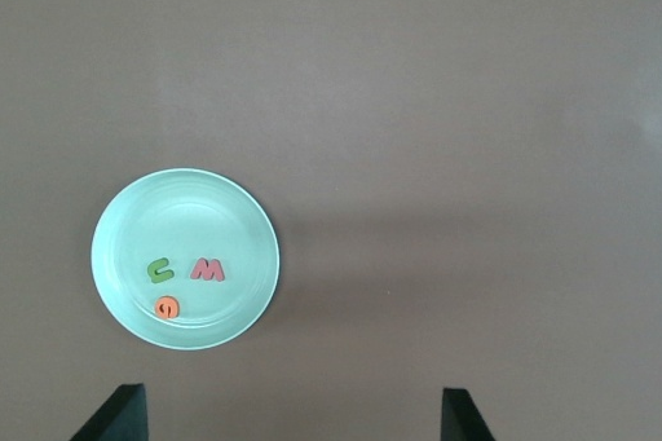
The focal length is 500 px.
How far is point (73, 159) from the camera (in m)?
0.538
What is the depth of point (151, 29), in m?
0.524
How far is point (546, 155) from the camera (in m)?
0.560
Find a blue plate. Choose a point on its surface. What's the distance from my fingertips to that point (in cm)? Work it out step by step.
Where the fingertips would meet: at (298, 397), depth ≈ 16.4 cm
Blue plate: at (186, 251), depth ≈ 55.3 cm
Ahead = object depth − fingertip depth = 55.3 − 16.4 = 38.9 cm
Right of the fingertips ≈ -14.9 cm
Down from the fingertips ≈ -2.0 cm
Distance = √(ahead² + right² + down²) = √(38.9² + (-14.9)² + (-2.0)²) = 41.7 cm
